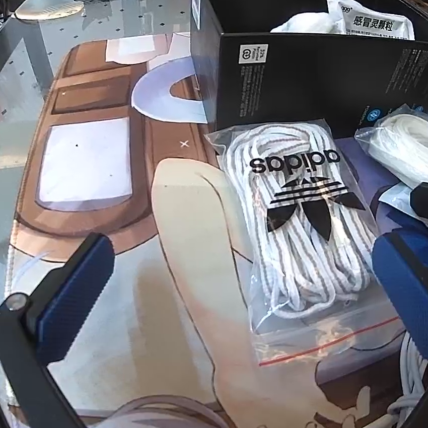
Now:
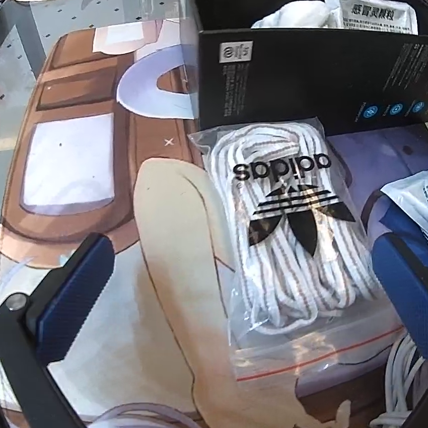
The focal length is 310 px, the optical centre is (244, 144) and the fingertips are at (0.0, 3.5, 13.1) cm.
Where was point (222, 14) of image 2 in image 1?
[238, 22]
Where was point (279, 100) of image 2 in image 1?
[290, 103]
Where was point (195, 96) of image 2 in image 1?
[211, 99]
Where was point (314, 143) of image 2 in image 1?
[324, 141]
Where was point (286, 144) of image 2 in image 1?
[297, 142]
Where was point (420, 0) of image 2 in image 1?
[417, 12]
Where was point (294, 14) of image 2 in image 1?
[301, 25]
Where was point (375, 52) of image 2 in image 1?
[377, 56]
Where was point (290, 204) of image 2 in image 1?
[304, 194]
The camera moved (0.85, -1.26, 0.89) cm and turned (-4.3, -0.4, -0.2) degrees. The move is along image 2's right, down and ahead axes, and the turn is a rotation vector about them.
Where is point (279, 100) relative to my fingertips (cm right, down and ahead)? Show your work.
Match in image 1: (290, 103)
Lens distortion: small
Corrected for the turn = (290, 103) rotated by (4.3, 0.4, 0.2) degrees = (293, 79)
Disparity in y = 79 − 100 = -21 px
Pixels from centre = 79 − 144 = -65 px
Depth = (focal length × move down − pixels from centre × move ahead) / disparity = (310 × (-1.26) − (-65) × 0.89) / (-21) = (-390.6 − (-57.85)) / (-21) = -332.75 / (-21) = 15.8 cm
Right of the camera = (x − centre x) × depth / focal length = (279 − 244) × 15.8 / 310 = 1.8 cm
Down from the camera = (y − centre y) × depth / focal length = (100 − 144) × 15.8 / 310 = -2.2 cm
Offset = (right, down, depth) − fingertips = (1.8, -2.2, 15.8) − (0.0, 3.5, 13.1) = (1.8, -5.7, 2.7) cm
If I closed now, would that point be between the fingertips? no
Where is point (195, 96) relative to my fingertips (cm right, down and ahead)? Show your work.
Match in image 1: (211, 99)
Lens distortion: small
Corrected for the turn = (211, 99) rotated by (4.3, 0.4, 0.2) degrees = (213, 75)
Disparity in y = 75 − 96 = -21 px
Pixels from centre = 75 − 144 = -69 px
Depth = (focal length × move down − pixels from centre × move ahead) / disparity = (310 × (-1.26) − (-69) × 0.89) / (-21) = (-390.6 − (-61.41)) / (-21) = -329.19 / (-21) = 15.7 cm
Right of the camera = (x − centre x) × depth / focal length = (195 − 244) × 15.7 / 310 = -2.5 cm
Down from the camera = (y − centre y) × depth / focal length = (96 − 144) × 15.7 / 310 = -2.4 cm
Offset = (right, down, depth) − fingertips = (-2.5, -2.4, 15.7) − (0.0, 3.5, 13.1) = (-2.5, -5.9, 2.6) cm
If I closed now, would that point be between the fingertips? no
